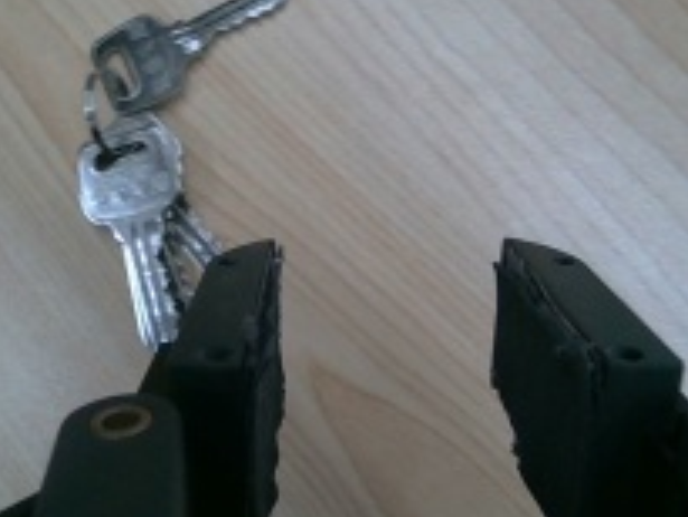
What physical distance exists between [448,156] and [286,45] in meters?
0.048

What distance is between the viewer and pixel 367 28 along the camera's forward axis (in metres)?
0.176

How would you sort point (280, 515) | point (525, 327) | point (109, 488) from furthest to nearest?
point (280, 515)
point (525, 327)
point (109, 488)

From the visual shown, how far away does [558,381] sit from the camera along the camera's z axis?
82 mm

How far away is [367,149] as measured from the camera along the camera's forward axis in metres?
0.174

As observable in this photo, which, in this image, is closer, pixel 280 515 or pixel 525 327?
pixel 525 327

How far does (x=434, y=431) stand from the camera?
0.168 metres

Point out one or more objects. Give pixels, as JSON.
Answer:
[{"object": "ring", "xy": [88, 102]}]

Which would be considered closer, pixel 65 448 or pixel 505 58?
pixel 65 448

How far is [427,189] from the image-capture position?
0.172 m

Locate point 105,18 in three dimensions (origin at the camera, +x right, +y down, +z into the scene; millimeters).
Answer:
(-60, -60, 182)

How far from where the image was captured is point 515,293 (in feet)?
0.314

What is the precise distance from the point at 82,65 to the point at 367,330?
97 millimetres

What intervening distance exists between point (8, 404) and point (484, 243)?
0.400 ft

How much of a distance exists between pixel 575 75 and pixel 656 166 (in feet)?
0.091

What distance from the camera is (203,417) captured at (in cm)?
7.4

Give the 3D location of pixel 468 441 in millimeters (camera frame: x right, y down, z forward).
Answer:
(28, 42, 167)

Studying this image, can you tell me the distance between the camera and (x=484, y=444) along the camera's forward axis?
0.167 meters
